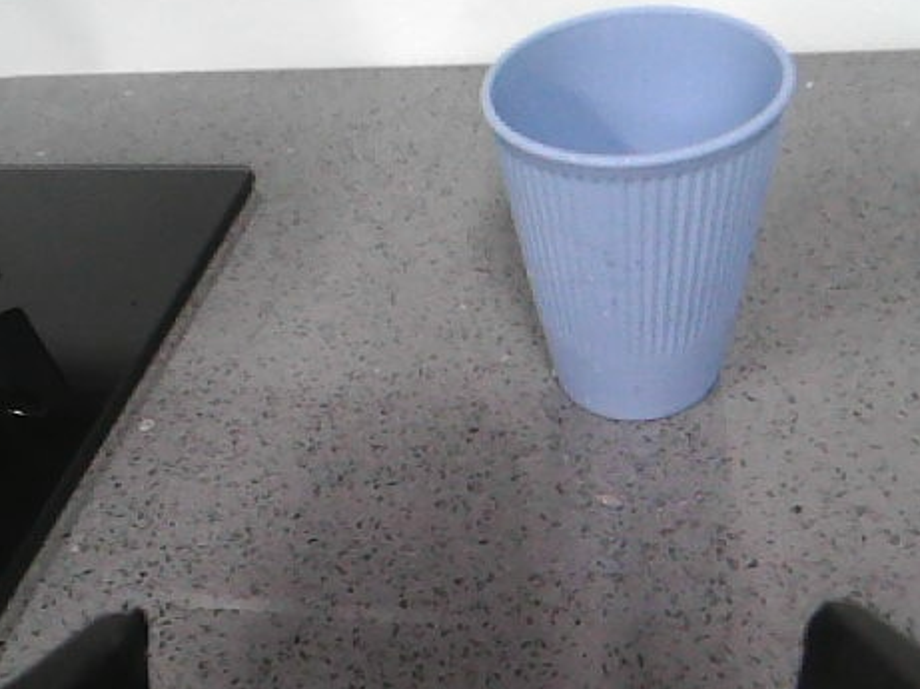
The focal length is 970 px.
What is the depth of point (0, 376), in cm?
36.8
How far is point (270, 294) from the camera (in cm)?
39.5
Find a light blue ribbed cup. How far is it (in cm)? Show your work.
Location: (631, 114)
Opposite edges: (563, 387), (658, 7)
Apparent span = √((658 - 563)² + (387 - 7)²) = 392 px
True span ≈ 11.8 cm
Depth = focal length × true span / apparent span = 970 × 11.8 / 392 = 29.2 cm
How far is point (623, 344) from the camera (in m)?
0.288
